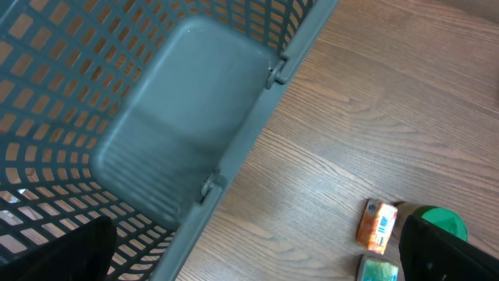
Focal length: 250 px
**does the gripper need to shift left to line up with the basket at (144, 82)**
yes

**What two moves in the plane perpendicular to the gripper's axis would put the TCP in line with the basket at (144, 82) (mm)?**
left: 195 mm and down: 35 mm

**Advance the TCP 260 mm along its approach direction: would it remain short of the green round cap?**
no

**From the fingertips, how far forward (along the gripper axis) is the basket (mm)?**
about 393 mm

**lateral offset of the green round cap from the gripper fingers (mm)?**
right: 263 mm

